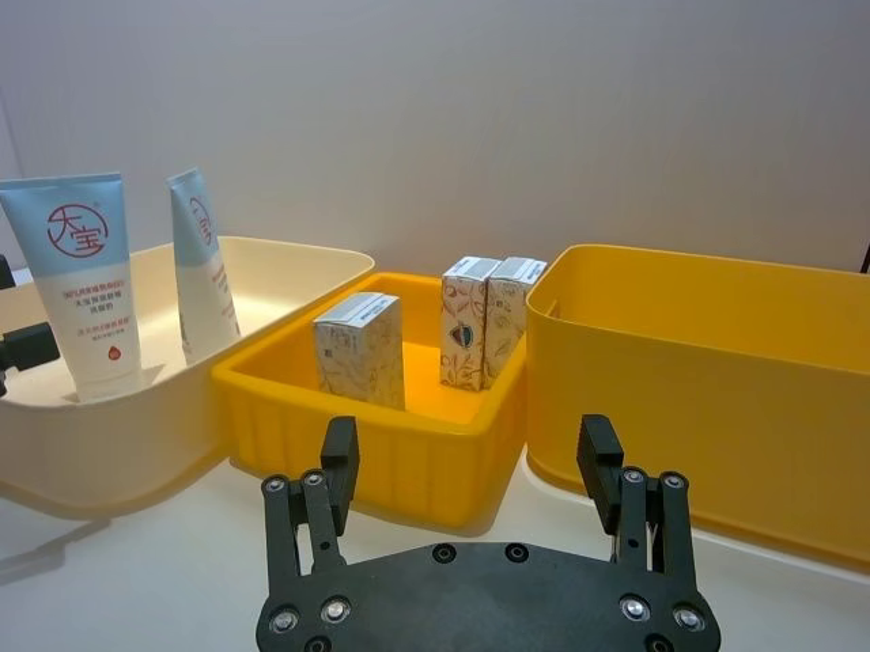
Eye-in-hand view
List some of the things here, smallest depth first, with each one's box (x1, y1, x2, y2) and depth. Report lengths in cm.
1. orange plastic bin: [527, 244, 870, 569], 26.7 cm
2. orange plastic bin: [212, 273, 526, 528], 28.8 cm
3. cream plastic bin: [0, 238, 374, 516], 28.9 cm
4. small patterned box: [314, 292, 405, 409], 32.2 cm
5. blue and white tube: [0, 174, 141, 401], 37.6 cm
6. small patterned box: [484, 257, 546, 387], 41.2 cm
7. small patterned box: [440, 257, 500, 391], 41.9 cm
8. blue and white tube: [167, 168, 241, 364], 42.7 cm

